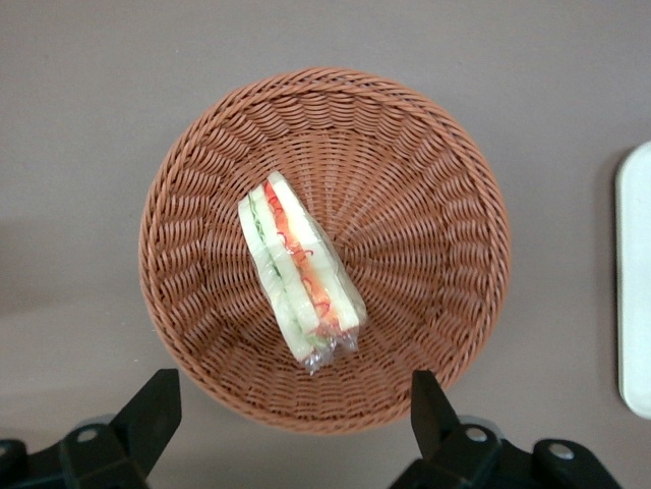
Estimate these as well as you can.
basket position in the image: 427,234
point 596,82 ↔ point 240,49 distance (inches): 12.1
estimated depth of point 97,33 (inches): 13.0
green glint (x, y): green glint not found
